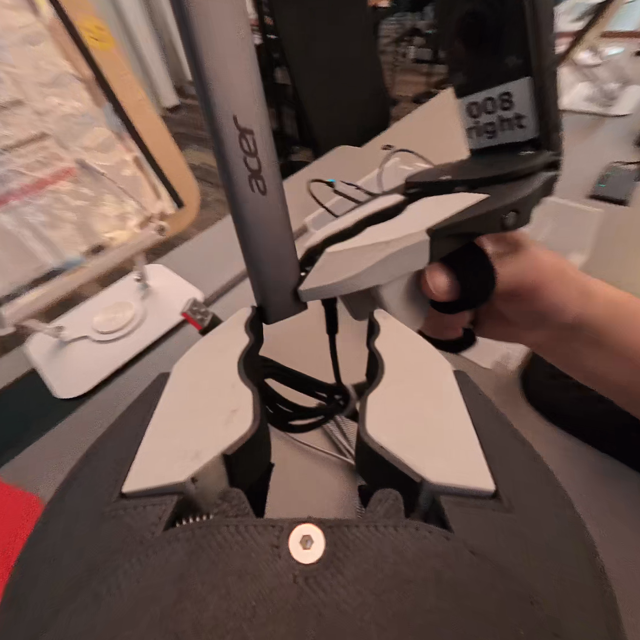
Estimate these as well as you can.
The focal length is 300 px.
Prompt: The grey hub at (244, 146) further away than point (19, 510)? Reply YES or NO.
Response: NO

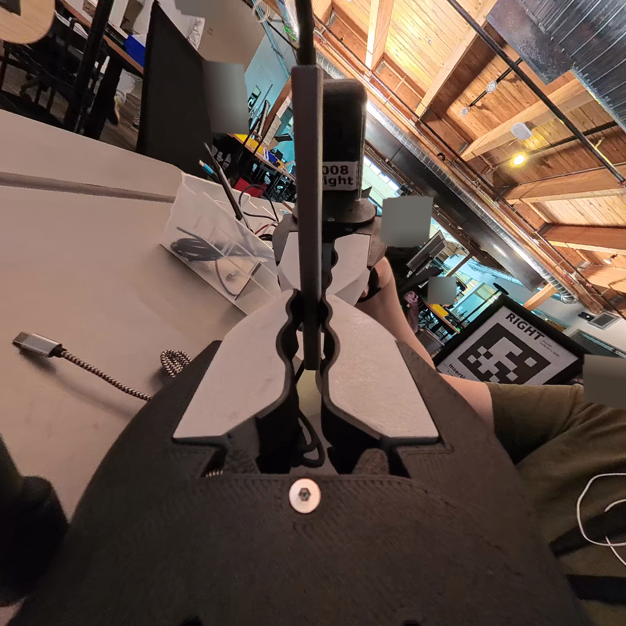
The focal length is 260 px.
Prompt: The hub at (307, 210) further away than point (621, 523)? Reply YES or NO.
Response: NO

